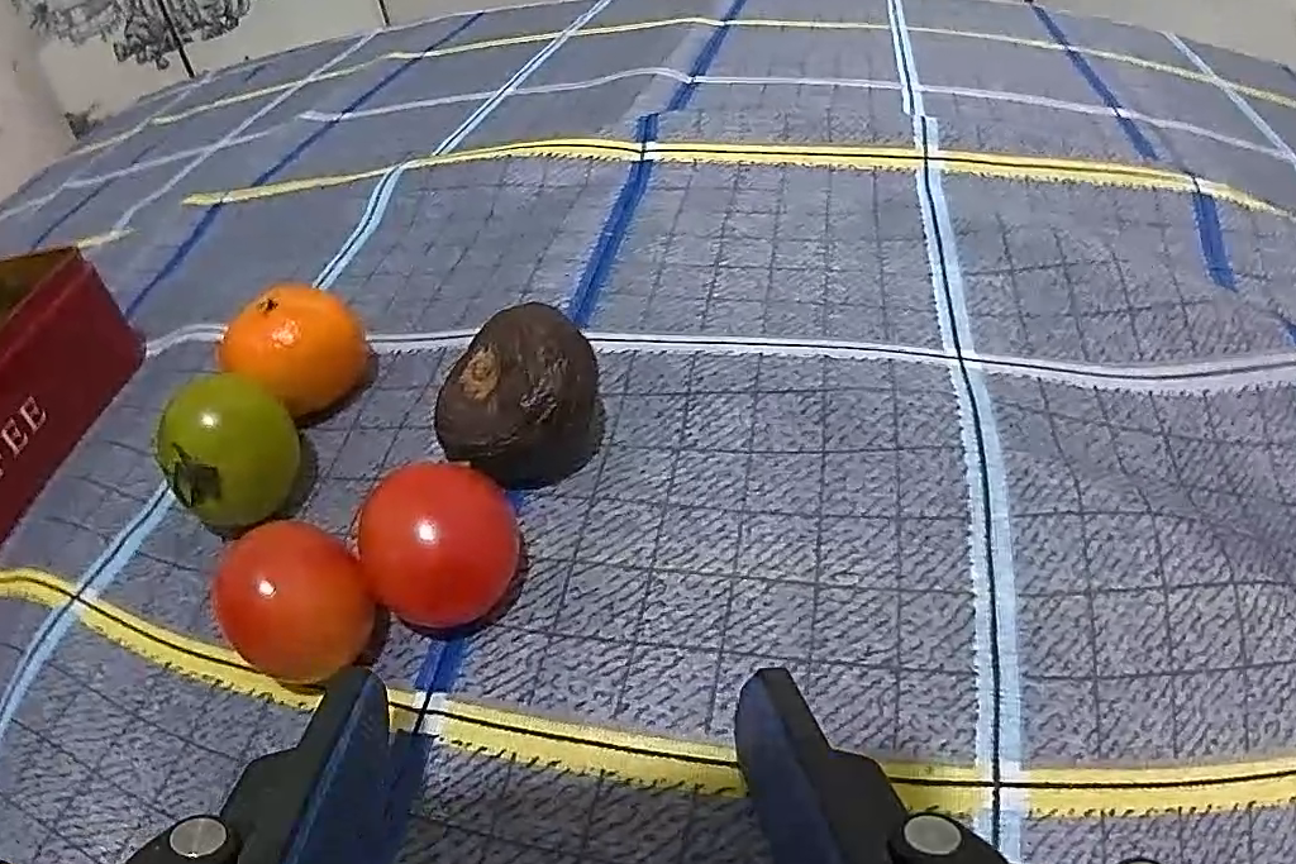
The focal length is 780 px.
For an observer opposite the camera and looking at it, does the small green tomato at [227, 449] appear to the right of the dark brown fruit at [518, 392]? Yes
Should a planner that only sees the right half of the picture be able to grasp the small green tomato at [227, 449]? No
